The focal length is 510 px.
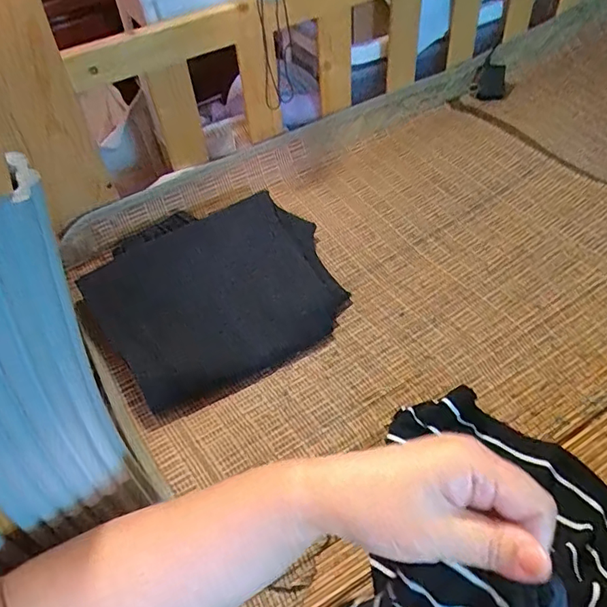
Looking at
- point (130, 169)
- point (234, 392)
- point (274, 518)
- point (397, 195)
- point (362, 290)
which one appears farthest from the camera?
point (130, 169)

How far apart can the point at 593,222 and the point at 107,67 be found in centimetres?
67.7

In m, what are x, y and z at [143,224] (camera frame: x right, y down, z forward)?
(-0.235, -0.115, 0.754)

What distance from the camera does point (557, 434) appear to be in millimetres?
542

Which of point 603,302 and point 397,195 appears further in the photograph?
point 397,195

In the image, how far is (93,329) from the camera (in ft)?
2.07

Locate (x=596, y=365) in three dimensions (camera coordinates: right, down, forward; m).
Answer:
(0.336, 0.071, 0.589)

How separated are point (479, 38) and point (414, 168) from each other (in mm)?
297

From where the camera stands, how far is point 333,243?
753mm

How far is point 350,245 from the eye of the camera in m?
0.75

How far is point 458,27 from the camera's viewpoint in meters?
0.89

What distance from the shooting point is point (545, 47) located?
0.98 metres

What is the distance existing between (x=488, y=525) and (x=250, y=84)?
719 millimetres

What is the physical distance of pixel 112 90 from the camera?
1.12 meters

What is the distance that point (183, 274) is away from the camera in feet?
2.18

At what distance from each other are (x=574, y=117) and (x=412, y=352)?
60.7 cm

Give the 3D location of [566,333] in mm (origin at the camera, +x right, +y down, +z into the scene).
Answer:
(317, 37, 620)

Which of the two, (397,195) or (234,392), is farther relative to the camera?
(397,195)

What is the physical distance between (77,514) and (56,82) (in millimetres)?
451

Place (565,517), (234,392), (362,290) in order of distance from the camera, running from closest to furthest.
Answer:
(565,517)
(234,392)
(362,290)

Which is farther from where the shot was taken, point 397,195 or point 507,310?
point 397,195

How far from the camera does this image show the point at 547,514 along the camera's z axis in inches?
9.08

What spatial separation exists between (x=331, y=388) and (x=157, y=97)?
503mm
